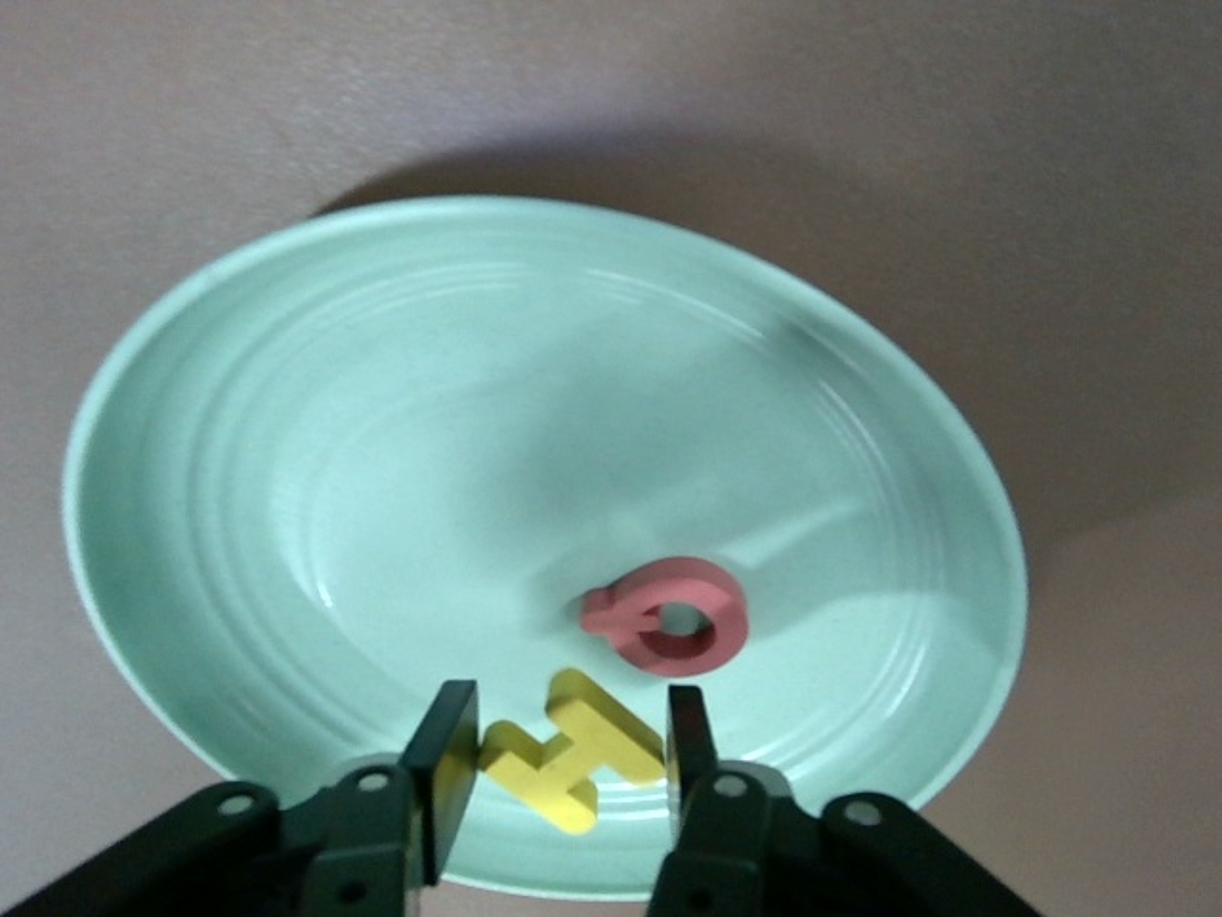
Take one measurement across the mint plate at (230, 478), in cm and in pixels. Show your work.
Real size ≈ 17.6 cm
Edge pixels: (63, 495), (1010, 509)
Apparent size = √((1010 − 63)² + (509 − 495)²) = 947 px
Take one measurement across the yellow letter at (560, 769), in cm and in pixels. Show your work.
Real size ≈ 2.8 cm
Edge pixels: (531, 807), (616, 701)
Apparent size = √((616 − 531)² + (807 − 701)²) = 136 px
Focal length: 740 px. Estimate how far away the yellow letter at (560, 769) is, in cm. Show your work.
Depth = focal length × real size ÷ apparent size = 740 × 2.8 ÷ 136 = 15.2 cm
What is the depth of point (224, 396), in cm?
15.2
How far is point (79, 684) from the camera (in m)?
0.223
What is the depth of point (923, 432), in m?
0.125
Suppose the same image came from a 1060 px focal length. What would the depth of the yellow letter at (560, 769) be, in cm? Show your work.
Depth = focal length × real size ÷ apparent size = 1060 × 2.8 ÷ 136 = 21.8 cm
